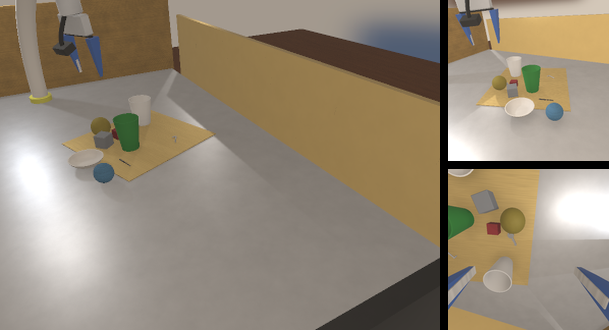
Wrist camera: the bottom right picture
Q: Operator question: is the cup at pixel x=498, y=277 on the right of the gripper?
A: No
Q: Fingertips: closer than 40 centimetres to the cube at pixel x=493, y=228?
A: Yes
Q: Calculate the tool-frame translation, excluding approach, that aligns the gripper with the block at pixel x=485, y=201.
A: The in-plane displacement between the gripper axis and the block at pixel x=485, y=201 amounts to 9.6 centimetres to the left and 8.9 centimetres up.
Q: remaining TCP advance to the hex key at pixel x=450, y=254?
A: The remaining forward travel before the fingers are even with the hex key at pixel x=450, y=254 is 21.6 centimetres.
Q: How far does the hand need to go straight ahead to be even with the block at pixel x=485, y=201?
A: Measured along the approach axis, the fingertips are short of the block at pixel x=485, y=201 by 15.8 centimetres.
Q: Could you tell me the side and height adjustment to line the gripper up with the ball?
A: The alignment correction needed for the ball in the gripper's frame is 2.9 centimetres to the left and 4.7 centimetres up.
